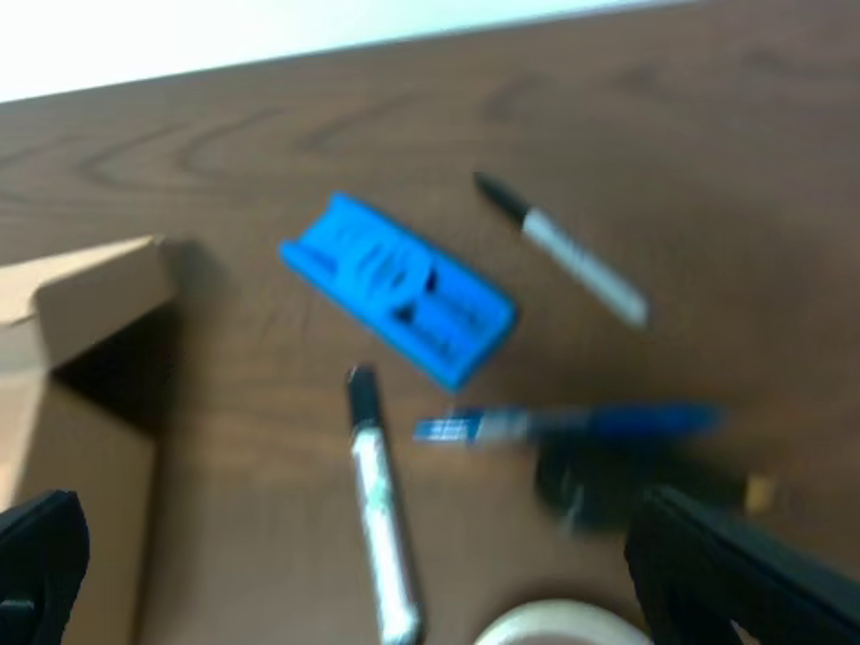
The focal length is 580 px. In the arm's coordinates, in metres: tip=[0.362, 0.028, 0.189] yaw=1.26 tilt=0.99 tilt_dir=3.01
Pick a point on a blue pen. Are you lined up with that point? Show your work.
Blue pen: at (568, 425)
Going straight down, the gripper lands at: (463, 619)
Offset right in the picture ≈ 0.060 m
Offset up in the picture ≈ 0.085 m
Picture right, in the arm's axes = (cos(yaw), sin(yaw)) = (cos(1.26), sin(1.26)) = (0.306, 0.952)
Picture up, in the arm's axes = (-sin(yaw), cos(yaw)) = (-0.952, 0.306)
Move = offset right × picture right + offset up × picture up = 0.060 × (0.306, 0.952) + 0.085 × (-0.952, 0.306) = (-0.063, 0.083) m
Target = tip + move = (0.362, 0.028) + (-0.063, 0.083) = (0.299, 0.111) m
Distance to move = √((-0.063)² + 0.083²) = 0.104 m
Lined up (within 0.02 m)? 0.104 ≥ 0.02, so no
